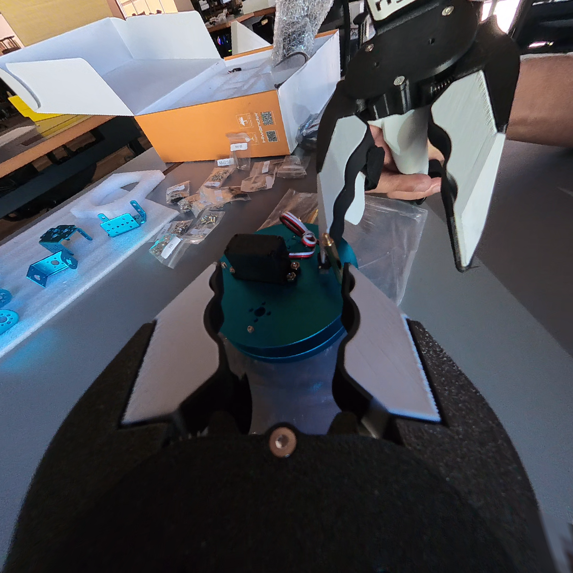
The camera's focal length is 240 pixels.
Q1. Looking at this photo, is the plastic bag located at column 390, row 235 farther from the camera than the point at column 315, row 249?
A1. yes

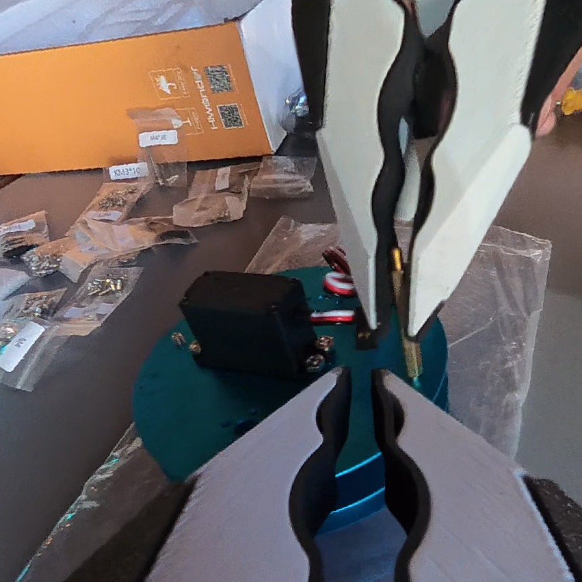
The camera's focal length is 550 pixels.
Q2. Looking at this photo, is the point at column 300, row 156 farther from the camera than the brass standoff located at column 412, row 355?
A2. yes

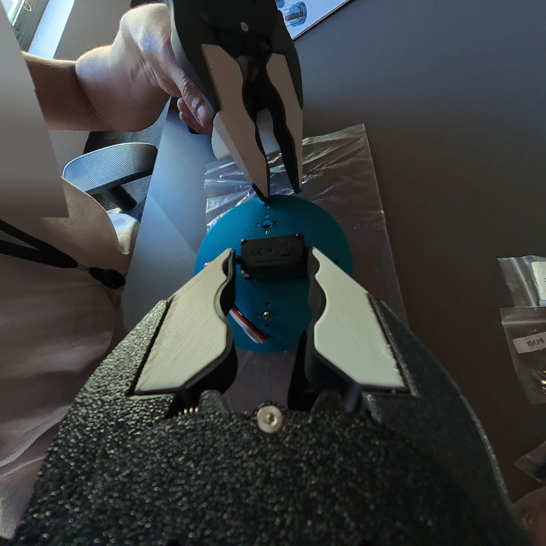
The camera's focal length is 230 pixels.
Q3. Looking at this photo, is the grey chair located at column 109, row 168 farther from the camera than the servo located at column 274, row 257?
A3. yes

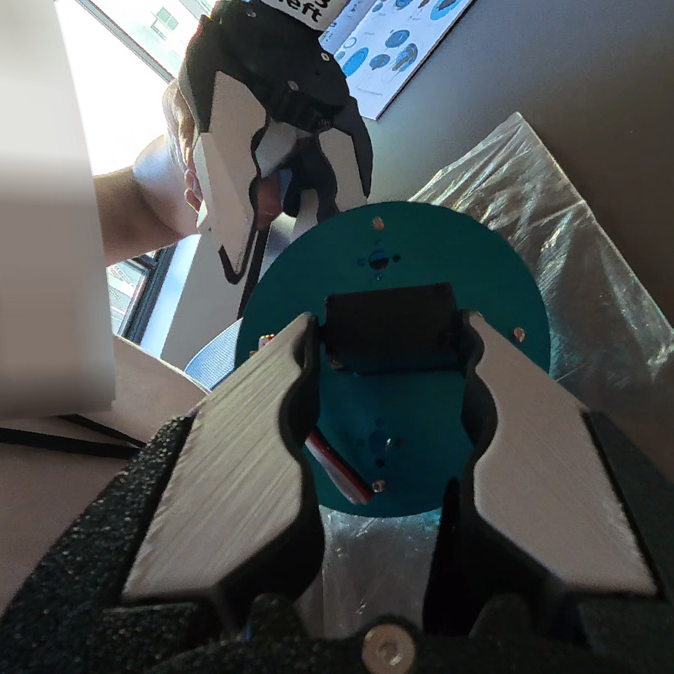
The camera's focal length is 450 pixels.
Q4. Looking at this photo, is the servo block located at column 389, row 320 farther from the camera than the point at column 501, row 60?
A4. no

